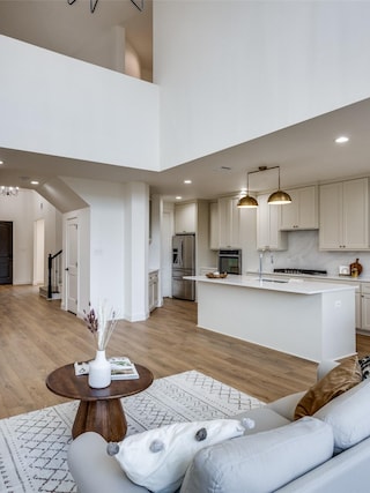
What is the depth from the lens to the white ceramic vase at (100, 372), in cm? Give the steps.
Edges: (99, 350), (99, 389)
Physical size across the view ≈ 25.6 cm
Size in pixels = 389 - 350 = 39 px
Focal length ≈ 360 px
Depth = focal length * physical size / size in pixels = 360 * 25.6 / 39 = 236.3 cm
